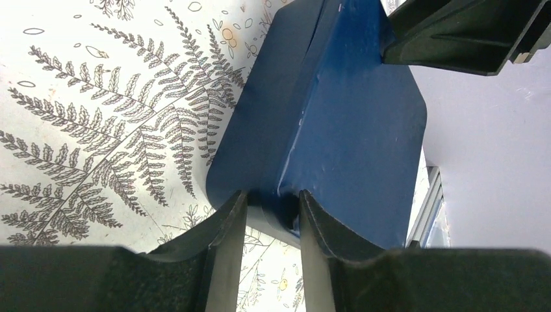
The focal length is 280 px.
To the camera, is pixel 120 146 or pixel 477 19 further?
pixel 477 19

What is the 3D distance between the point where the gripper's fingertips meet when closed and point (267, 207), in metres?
0.012

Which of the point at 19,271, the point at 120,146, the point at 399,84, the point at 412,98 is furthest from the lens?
the point at 412,98

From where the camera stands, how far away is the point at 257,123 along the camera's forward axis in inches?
6.68

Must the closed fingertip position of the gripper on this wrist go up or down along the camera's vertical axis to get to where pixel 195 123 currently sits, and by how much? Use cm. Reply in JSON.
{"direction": "up", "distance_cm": 4.0}

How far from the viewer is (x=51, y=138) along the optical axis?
120 mm

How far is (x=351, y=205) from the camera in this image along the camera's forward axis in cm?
19.2

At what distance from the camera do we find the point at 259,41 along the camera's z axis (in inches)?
8.43

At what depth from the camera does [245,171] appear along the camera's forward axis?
15.5cm

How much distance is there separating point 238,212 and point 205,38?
123 millimetres

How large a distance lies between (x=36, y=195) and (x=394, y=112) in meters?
0.247

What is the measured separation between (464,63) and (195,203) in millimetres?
218

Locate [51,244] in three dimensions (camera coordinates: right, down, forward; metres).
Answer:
(-0.098, 0.037, 0.120)

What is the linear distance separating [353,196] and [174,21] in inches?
6.26

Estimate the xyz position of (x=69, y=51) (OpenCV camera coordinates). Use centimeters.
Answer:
(-9.4, -4.9, 12.5)

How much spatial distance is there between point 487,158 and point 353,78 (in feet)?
1.656

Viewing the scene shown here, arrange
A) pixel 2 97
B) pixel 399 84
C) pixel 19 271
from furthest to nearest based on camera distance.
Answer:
pixel 399 84, pixel 2 97, pixel 19 271

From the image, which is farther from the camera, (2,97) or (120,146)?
(120,146)

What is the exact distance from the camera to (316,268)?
7.8 centimetres

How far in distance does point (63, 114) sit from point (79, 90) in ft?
0.044

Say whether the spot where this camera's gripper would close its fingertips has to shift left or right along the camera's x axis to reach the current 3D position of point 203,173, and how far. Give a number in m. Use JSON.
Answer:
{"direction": "left", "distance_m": 0.044}

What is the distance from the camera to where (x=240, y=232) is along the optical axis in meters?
0.113

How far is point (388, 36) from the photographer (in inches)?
8.80

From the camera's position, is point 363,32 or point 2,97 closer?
point 2,97

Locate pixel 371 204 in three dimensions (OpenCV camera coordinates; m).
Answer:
(0.072, 0.035, 0.214)

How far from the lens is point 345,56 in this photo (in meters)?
0.181

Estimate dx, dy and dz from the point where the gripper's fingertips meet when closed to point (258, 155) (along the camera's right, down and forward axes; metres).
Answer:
(-0.008, -0.021, 0.006)
